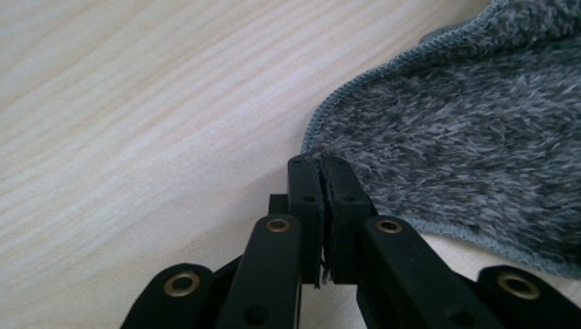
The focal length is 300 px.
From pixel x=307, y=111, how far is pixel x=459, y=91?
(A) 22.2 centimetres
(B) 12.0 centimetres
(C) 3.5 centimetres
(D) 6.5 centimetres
(D) 6.5 centimetres
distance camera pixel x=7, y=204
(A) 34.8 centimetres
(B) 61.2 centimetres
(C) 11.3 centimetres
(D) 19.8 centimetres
(C) 11.3 centimetres
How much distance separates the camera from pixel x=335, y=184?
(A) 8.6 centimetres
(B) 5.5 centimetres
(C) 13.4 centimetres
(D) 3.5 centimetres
(A) 8.6 centimetres
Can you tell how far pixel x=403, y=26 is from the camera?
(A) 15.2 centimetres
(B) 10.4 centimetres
(A) 15.2 centimetres
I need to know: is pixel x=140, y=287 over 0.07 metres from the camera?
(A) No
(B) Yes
(B) Yes
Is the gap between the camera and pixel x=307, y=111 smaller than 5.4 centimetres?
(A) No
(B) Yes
(A) No
